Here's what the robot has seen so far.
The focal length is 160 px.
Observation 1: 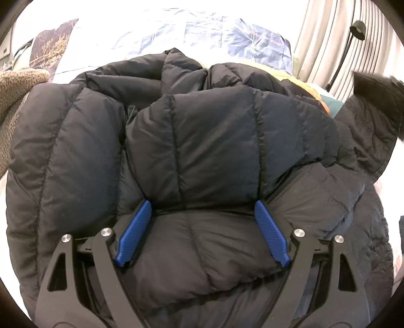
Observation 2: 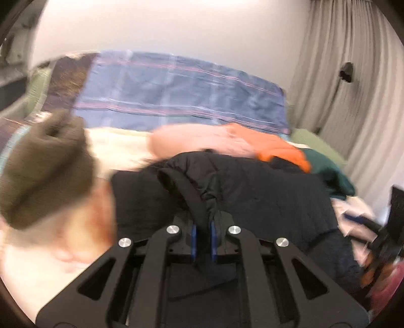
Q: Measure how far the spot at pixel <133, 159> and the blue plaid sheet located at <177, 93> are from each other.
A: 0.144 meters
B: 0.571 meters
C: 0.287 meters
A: B
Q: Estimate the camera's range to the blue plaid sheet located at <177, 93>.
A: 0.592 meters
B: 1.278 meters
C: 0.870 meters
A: C
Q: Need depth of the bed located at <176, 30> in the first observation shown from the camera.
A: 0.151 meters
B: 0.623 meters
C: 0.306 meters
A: B
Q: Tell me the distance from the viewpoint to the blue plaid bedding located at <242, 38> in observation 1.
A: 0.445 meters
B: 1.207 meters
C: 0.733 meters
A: C
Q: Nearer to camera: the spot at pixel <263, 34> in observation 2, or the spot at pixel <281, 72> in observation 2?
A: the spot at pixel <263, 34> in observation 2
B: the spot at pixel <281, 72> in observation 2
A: A
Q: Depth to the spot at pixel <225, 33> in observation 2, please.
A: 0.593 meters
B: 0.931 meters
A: B
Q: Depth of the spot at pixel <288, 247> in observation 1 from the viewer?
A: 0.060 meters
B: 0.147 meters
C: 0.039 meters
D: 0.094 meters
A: A
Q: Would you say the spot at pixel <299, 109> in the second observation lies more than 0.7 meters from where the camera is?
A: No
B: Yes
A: B
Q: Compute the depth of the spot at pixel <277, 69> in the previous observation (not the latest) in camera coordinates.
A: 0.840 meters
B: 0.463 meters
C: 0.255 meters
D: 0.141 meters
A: A
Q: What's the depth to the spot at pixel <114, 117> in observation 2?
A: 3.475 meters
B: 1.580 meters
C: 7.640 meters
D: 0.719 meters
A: D
